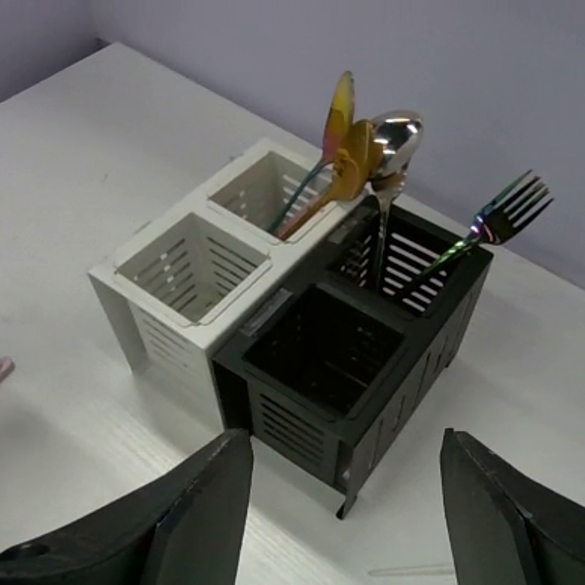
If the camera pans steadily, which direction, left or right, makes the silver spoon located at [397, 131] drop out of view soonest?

Left

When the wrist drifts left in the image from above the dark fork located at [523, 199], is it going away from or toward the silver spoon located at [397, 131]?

Toward

